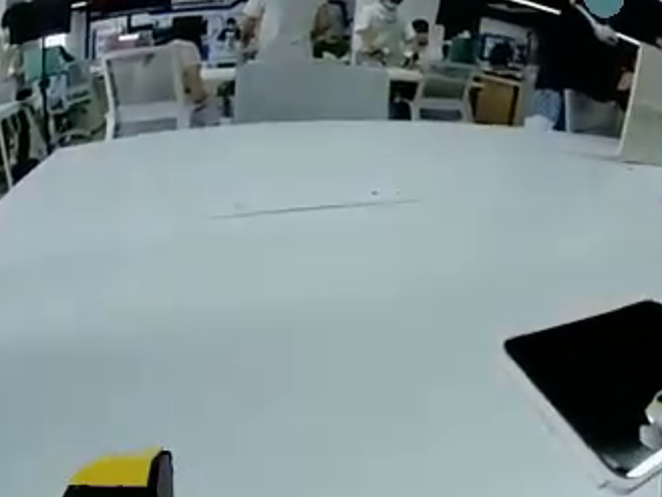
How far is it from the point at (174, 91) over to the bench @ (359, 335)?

1982 millimetres

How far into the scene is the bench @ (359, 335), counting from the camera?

365 millimetres

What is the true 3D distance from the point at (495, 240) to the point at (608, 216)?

292 millimetres

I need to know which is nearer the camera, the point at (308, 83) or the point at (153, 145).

The point at (153, 145)

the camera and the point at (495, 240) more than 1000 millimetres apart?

No

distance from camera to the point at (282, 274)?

462 millimetres

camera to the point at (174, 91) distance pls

1944 millimetres

